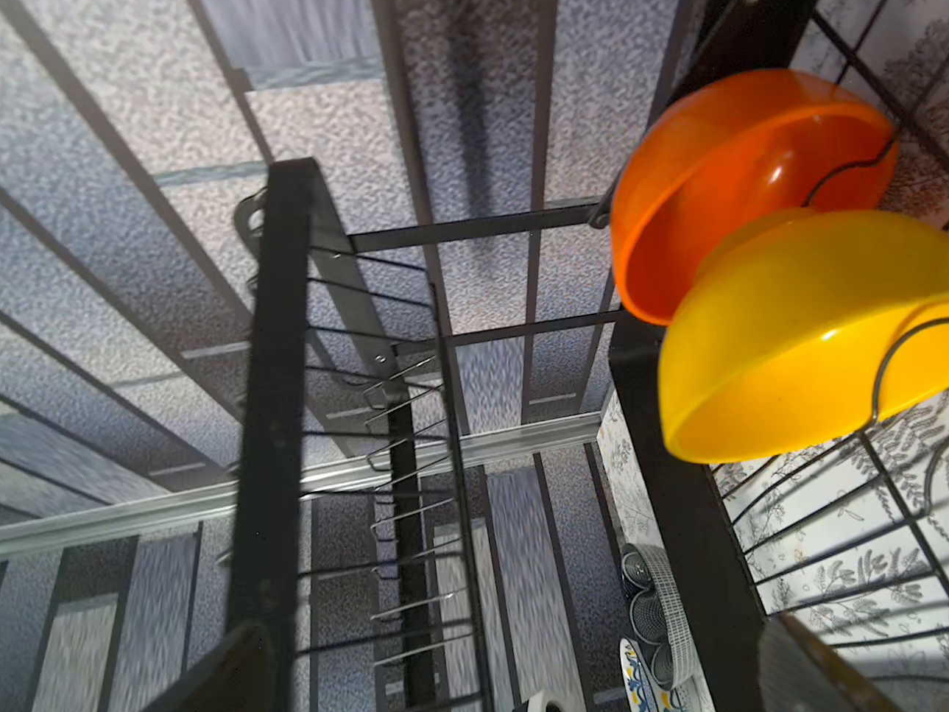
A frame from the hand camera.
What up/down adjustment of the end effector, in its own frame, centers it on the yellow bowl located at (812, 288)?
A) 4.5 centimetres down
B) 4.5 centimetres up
B
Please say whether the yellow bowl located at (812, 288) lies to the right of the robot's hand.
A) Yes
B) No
A
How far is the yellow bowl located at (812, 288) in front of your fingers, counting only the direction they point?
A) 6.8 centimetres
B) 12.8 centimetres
A
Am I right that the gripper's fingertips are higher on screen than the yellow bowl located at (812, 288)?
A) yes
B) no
B
